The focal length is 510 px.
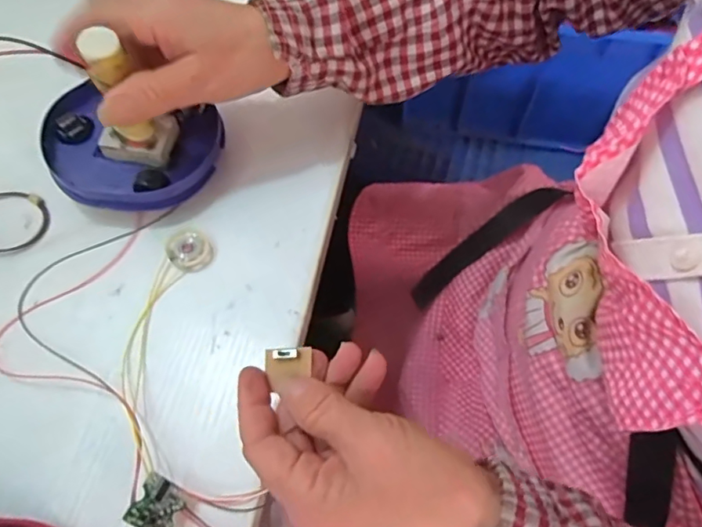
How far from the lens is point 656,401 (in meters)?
0.224

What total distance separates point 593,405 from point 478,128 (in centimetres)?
59.7

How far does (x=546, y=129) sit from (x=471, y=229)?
1.220 feet

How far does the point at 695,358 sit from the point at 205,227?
0.932 feet

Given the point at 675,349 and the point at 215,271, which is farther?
the point at 215,271

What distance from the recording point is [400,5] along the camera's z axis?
32.0 centimetres

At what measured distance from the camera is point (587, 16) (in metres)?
0.336

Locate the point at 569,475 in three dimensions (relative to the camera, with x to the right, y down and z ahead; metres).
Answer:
(0.157, 0.152, 0.361)

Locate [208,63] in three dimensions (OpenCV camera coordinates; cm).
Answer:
(-7.8, -11.0, 28.9)

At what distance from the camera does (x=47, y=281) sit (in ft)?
1.088

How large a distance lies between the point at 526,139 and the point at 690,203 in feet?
2.072

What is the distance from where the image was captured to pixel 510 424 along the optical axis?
1.347 feet

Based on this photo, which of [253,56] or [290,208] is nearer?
[253,56]

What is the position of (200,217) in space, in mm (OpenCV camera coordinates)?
(-101, -31, 349)

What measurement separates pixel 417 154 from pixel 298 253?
54.7 cm

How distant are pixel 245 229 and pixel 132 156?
8.6 centimetres

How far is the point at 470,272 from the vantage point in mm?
526

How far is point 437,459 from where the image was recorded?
0.702 feet

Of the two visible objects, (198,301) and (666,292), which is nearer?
(666,292)

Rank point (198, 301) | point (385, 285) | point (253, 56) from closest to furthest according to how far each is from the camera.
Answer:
point (253, 56) < point (198, 301) < point (385, 285)

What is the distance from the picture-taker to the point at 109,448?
0.952ft

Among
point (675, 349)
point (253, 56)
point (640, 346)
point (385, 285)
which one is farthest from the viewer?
point (385, 285)

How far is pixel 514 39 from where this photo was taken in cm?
35.5
